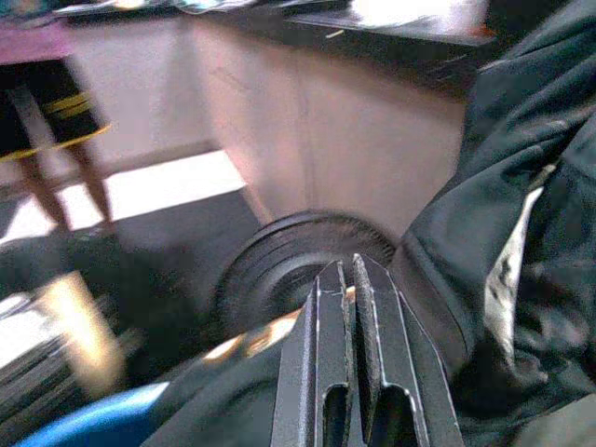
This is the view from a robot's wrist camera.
The estimated depth of the point at (x=272, y=295) from the camera is five hundred seventy-nine millimetres.
The distance separating the point at (x=388, y=148) and the point at (x=272, y=295) is roughly two hundred seventy-nine millimetres.
Along the camera's viewing axis, the point at (x=579, y=96) is one hundred sixty-seven millimetres out.
The point at (x=475, y=180) lies at roughly one hundred thirty-seven millimetres from the camera.
